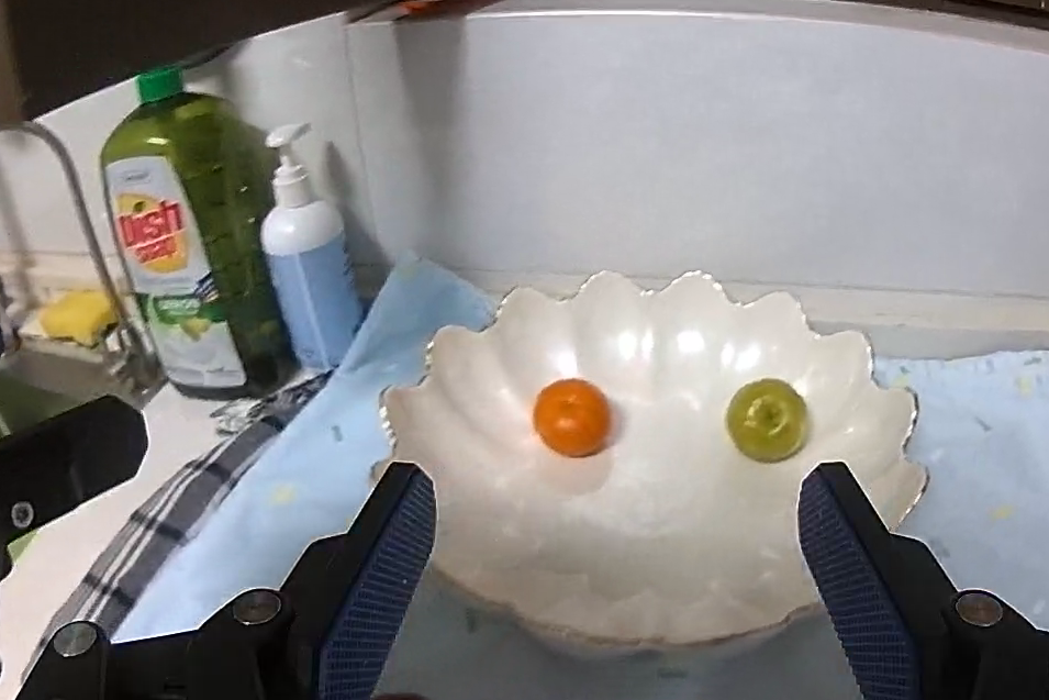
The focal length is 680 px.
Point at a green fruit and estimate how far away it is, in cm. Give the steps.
Position in the image: (763, 421)
Endpoints: (728, 434), (807, 408)
Apparent size = sqrt((807 - 728)^2 + (434 - 408)^2) = 83 px
Actual size ≈ 4.8 cm
Depth = focal length * actual size / apparent size = 680 * 4.8 / 83 = 39.3 cm
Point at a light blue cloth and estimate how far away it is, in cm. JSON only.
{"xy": [1003, 497], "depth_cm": 34.8}
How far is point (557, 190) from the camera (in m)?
0.456
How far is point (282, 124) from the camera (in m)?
0.452
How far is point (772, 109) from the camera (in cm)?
40.9
